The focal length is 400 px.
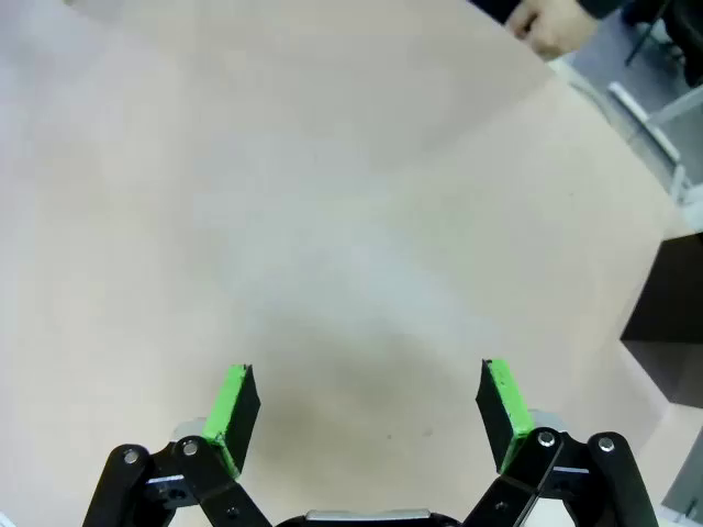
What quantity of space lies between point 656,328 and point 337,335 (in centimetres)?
24.5

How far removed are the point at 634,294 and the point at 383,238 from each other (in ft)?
0.745

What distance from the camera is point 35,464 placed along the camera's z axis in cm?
20.7

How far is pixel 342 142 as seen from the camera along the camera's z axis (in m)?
0.259

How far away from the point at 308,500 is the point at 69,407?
17.8 centimetres

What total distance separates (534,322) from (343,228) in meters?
0.152

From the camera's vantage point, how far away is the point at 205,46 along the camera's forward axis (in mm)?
252

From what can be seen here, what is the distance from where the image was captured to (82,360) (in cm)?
22.3

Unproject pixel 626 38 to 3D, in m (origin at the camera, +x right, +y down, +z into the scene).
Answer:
(1.297, -1.100, 1.328)

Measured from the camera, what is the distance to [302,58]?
0.855ft

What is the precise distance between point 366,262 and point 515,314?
11.3 centimetres

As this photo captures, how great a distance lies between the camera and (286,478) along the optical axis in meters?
0.235

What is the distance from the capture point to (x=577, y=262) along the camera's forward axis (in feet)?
0.906

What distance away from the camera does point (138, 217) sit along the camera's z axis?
23.7cm

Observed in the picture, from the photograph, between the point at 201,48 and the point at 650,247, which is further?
the point at 650,247

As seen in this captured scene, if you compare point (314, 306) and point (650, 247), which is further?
point (650, 247)

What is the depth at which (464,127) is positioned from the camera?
27.2 cm

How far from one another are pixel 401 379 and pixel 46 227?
0.890 ft

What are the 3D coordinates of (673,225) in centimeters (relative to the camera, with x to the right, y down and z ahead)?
(31.4, -4.5, 29.8)

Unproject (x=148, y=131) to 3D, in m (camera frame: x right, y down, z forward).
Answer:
(-0.142, -0.098, 0.242)
